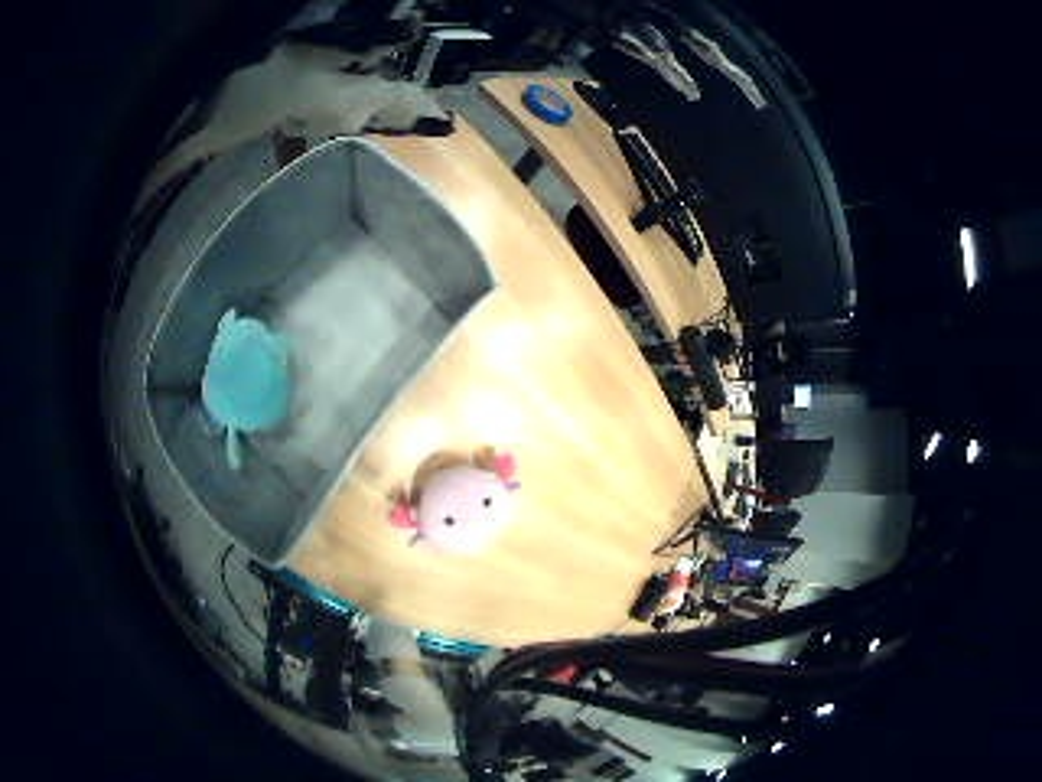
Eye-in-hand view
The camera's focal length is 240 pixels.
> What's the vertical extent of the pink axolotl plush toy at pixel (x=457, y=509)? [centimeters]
9.3 cm
